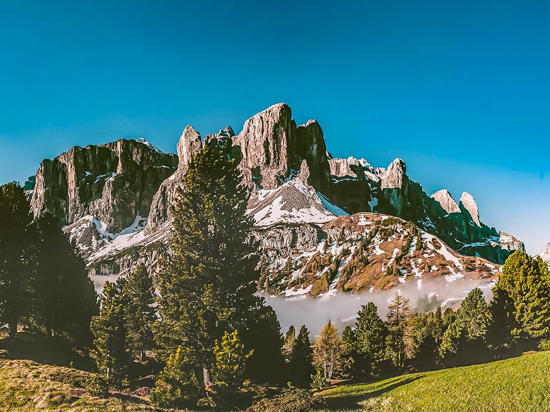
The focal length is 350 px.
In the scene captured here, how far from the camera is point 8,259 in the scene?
34.8 m

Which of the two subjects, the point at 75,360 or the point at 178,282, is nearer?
the point at 178,282

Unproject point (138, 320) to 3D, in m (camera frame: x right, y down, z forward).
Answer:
(-18.22, 15.39, 47.68)

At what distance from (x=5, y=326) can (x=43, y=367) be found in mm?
16965

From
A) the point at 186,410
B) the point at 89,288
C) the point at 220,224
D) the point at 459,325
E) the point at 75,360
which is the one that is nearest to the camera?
the point at 186,410

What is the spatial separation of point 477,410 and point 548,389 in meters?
4.09

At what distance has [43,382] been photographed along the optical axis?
25.3 meters

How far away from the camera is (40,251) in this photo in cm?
3829

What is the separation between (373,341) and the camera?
186 feet

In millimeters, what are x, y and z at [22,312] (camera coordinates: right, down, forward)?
(-24926, 10512, 35256)

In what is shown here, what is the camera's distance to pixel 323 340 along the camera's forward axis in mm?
67936

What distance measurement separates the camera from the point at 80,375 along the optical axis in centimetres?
2783

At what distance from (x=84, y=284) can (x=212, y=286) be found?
25314 millimetres

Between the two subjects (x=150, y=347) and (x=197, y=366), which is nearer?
(x=197, y=366)

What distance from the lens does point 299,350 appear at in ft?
176

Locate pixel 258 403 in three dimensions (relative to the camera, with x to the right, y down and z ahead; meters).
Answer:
(-1.10, 12.99, 23.44)

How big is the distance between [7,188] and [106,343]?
22.0 m

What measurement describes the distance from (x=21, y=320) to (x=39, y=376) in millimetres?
15338

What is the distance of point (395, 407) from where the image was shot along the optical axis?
23.5 metres

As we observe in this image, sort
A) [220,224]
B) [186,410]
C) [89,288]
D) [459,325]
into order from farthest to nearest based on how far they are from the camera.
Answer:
[459,325]
[89,288]
[220,224]
[186,410]

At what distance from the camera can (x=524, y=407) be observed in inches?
733

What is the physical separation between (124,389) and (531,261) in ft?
167

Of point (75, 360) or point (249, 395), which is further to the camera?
point (75, 360)
